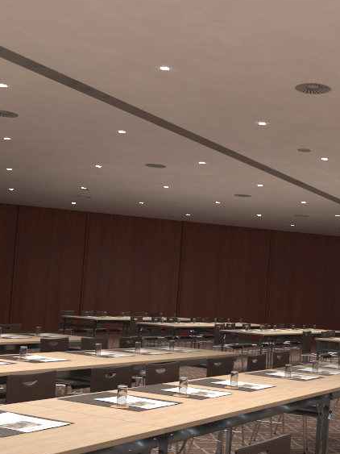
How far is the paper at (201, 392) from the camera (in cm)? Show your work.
Endpoints: (162, 389), (229, 394)
Actual size ≈ 45.2 cm
Apparent size = sqrt((229 - 162)^2 + (394 - 389)^2) = 67 px
Focal length ≈ 710 px
Distance from the camera = focal length * actual size / apparent size = 710 * 45.2 / 67 = 479.0 cm
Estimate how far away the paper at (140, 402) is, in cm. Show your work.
Endpoints: (95, 399), (176, 403)
Actual size ≈ 47.1 cm
Apparent size = sqrt((176 - 95)^2 + (403 - 399)^2) = 81 px
Distance from the camera = focal length * actual size / apparent size = 710 * 47.1 / 81 = 412.9 cm
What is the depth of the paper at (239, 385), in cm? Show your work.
Endpoints: (212, 379), (273, 386)
Actual size ≈ 46.3 cm
Apparent size = sqrt((273 - 212)^2 + (386 - 379)^2) = 61 px
Distance from the camera = focal length * actual size / apparent size = 710 * 46.3 / 61 = 538.9 cm
